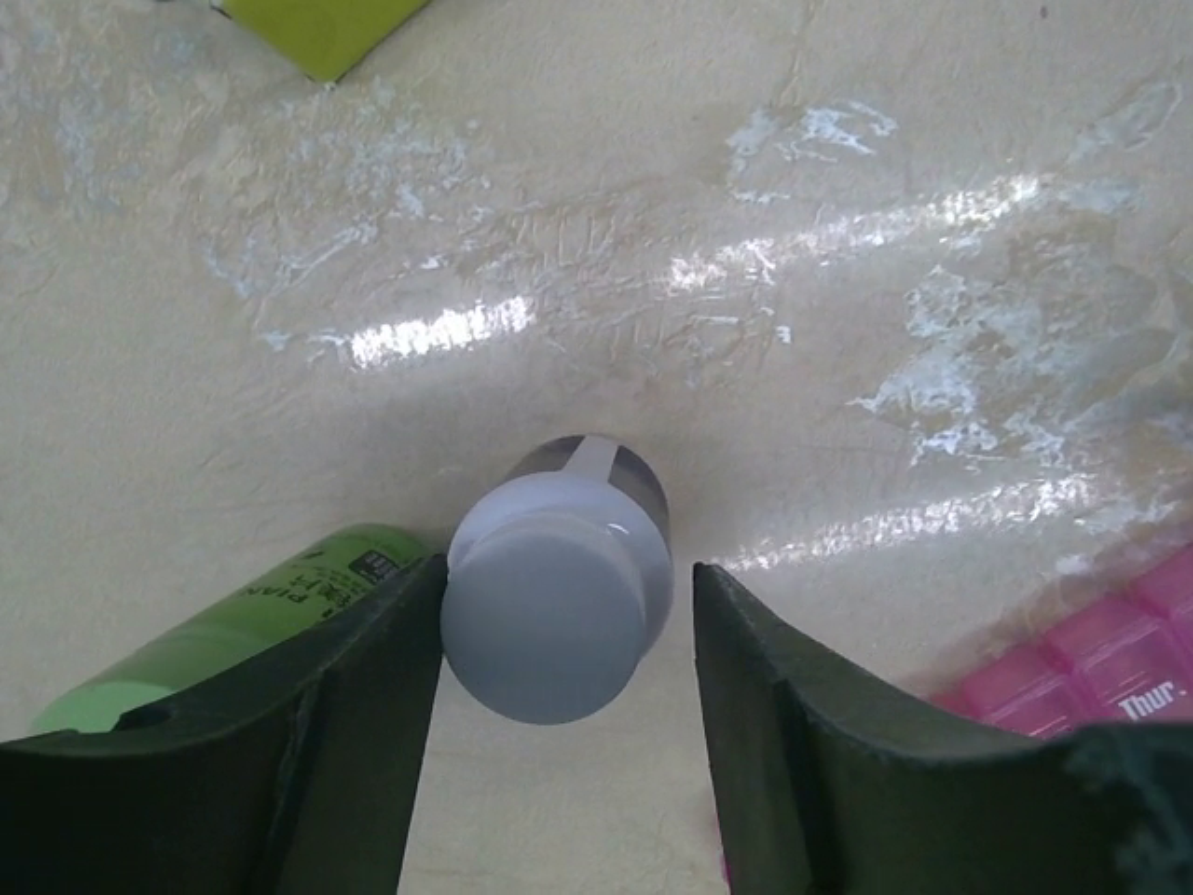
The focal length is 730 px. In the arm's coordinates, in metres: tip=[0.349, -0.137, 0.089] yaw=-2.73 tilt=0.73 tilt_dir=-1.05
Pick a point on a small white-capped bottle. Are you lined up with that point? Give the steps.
Small white-capped bottle: at (560, 601)
Spot straight below the gripper: (568, 573)
Gap right in the image ~ 0.001 m
Gap up in the image ~ 0.000 m
Image right, in the arm's axes = (cos(yaw), sin(yaw)) = (cos(-2.73), sin(-2.73)) = (-0.916, -0.400)
Image up, in the arm's axes = (-sin(yaw), cos(yaw)) = (0.400, -0.916)
Move = gap right * image right + gap up * image up = 0.001 * (-0.916, -0.400) + 0.000 * (0.400, -0.916) = (-0.001, 0.000) m
Goal = tip + move = (0.349, -0.137) + (-0.001, 0.000) = (0.348, -0.137) m
Length of the move = sqrt((-0.001)**2 + 0.000**2) = 0.001 m
Lined up (within 0.02 m)? 0.001 < 0.02, so yes
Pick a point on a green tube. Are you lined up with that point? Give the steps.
Green tube: at (224, 625)
Spot straight below the gripper: (568, 573)
Gap right in the image ~ -0.070 m
Gap up in the image ~ -0.011 m
Image right, in the arm's axes = (cos(yaw), sin(yaw)) = (cos(-2.73), sin(-2.73)) = (-0.916, -0.400)
Image up, in the arm's axes = (-sin(yaw), cos(yaw)) = (0.400, -0.916)
Move = gap right * image right + gap up * image up = -0.070 * (-0.916, -0.400) + (-0.011) * (0.400, -0.916) = (0.060, 0.038) m
Goal = tip + move = (0.349, -0.137) + (0.060, 0.038) = (0.409, -0.099) m
Length of the move = sqrt(0.060**2 + 0.038**2) = 0.071 m
Lined up (within 0.02 m)? 0.071 >= 0.02, so no
